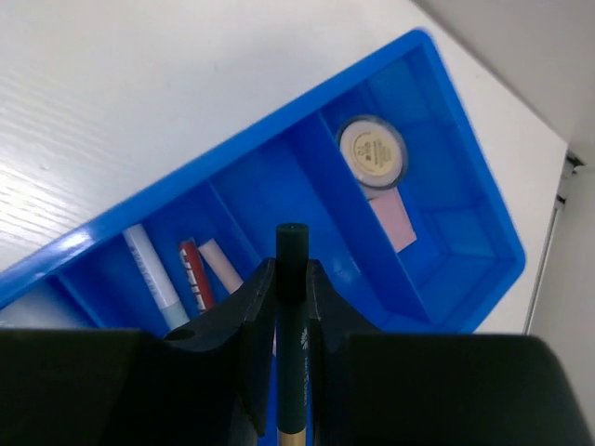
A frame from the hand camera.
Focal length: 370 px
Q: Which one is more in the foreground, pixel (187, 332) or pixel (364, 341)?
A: Pixel (364, 341).
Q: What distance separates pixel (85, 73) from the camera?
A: 22.3 centimeters.
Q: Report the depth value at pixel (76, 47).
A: 22.1 centimeters.
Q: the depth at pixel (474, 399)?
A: 3.0 centimeters.
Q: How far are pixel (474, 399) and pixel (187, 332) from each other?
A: 6.1 centimeters.
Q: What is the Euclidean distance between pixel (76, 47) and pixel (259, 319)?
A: 22.4 centimeters.
